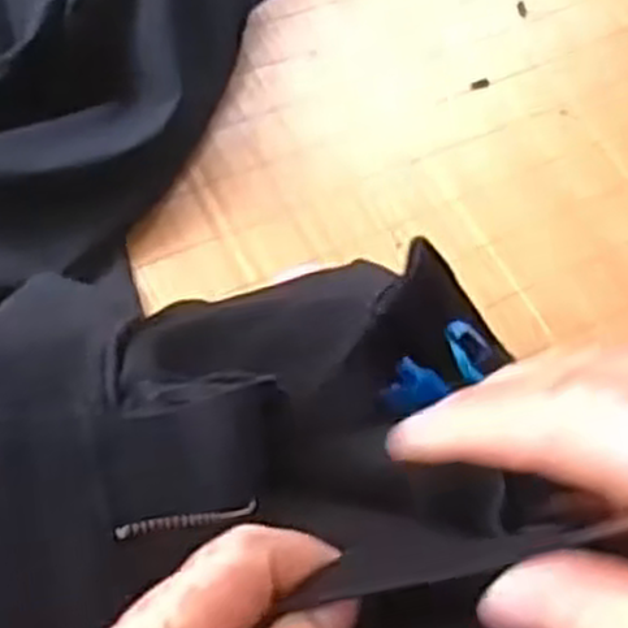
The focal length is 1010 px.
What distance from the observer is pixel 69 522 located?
0.956 feet

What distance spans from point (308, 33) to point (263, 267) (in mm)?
306

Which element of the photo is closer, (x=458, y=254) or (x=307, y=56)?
(x=458, y=254)

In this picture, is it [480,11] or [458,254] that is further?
[480,11]

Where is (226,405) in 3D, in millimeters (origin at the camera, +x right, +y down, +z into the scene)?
(-27, 29, 335)

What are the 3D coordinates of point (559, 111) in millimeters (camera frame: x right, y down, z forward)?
(266, -220, 1068)

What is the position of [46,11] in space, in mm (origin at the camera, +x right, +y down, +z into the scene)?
(-247, -284, 976)

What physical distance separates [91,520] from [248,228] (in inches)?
28.59

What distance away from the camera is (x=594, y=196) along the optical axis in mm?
1004

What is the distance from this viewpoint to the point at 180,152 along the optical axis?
992 millimetres

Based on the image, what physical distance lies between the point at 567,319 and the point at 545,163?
0.593 ft

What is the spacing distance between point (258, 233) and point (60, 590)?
73.4cm

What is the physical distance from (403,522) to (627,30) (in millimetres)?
947

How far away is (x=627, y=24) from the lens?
112.8 cm

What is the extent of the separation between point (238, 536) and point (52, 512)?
0.06 metres

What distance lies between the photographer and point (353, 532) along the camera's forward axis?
328mm

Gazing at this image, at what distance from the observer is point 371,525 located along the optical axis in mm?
329

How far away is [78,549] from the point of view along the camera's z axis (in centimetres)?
29.1

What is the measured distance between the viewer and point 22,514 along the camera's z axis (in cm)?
28.6

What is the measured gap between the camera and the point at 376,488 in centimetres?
33.9
